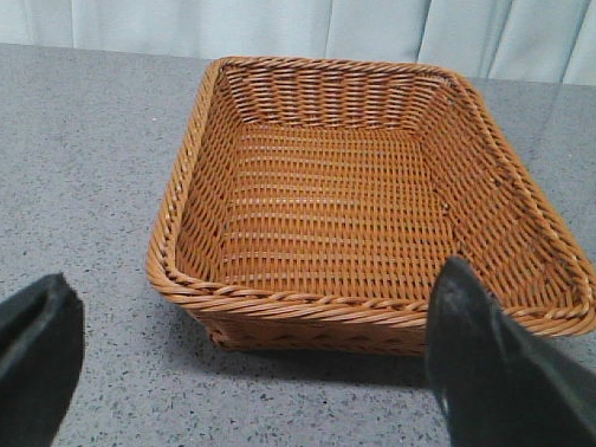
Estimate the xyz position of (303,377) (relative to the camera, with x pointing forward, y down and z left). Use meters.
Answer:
(0.332, 0.086, -0.003)

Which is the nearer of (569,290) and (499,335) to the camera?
(499,335)

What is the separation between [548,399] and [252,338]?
0.830ft

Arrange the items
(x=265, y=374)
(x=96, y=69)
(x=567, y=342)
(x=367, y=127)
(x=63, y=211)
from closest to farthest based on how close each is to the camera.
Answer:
(x=265, y=374)
(x=567, y=342)
(x=63, y=211)
(x=367, y=127)
(x=96, y=69)

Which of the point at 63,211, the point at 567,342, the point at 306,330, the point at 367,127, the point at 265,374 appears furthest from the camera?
the point at 367,127

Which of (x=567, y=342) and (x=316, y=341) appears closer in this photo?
(x=316, y=341)

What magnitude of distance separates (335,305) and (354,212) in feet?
0.571

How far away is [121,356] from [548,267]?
9.88 inches

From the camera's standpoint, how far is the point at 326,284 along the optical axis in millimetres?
382

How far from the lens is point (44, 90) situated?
599 millimetres

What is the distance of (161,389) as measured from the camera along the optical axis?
31.5 centimetres

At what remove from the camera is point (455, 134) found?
1.635 ft

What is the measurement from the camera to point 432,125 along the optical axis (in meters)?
0.538

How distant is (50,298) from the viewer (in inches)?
3.63

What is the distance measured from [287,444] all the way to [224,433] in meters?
0.032

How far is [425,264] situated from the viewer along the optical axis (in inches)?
15.95

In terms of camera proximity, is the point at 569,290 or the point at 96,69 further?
the point at 96,69

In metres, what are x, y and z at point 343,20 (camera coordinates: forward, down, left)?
(0.690, -0.244, -0.055)

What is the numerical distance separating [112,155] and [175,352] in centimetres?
23.6

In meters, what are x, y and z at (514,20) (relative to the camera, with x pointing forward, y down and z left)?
(0.700, -0.243, -0.259)

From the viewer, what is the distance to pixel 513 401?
8.5 centimetres

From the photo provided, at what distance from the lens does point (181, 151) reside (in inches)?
15.42

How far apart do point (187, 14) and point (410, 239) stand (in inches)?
16.87
